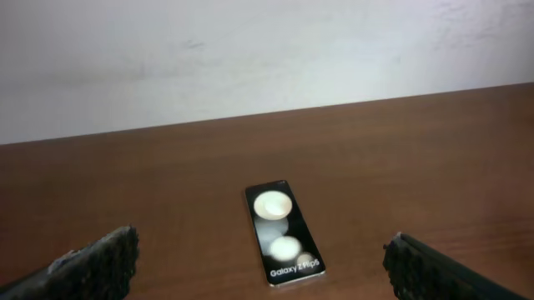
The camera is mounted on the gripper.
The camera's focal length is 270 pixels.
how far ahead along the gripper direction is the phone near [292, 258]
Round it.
17 centimetres

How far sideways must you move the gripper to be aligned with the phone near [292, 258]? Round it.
right: 3 centimetres

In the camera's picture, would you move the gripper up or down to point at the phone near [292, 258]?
down

